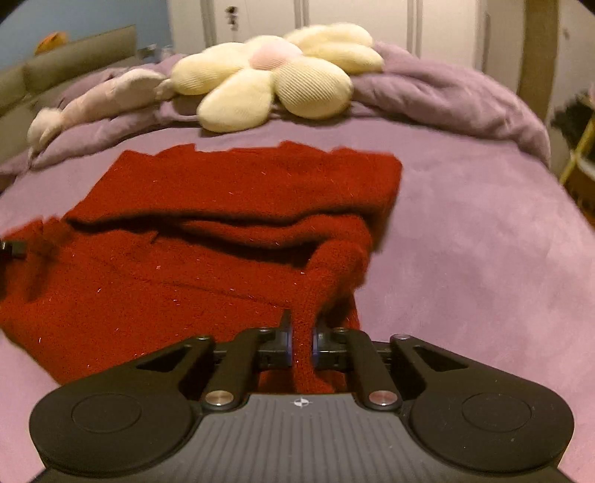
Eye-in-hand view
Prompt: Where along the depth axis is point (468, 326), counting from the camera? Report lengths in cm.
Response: Looks like 17.5 centimetres.

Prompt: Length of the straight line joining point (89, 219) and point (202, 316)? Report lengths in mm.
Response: I'd say 222 millimetres.

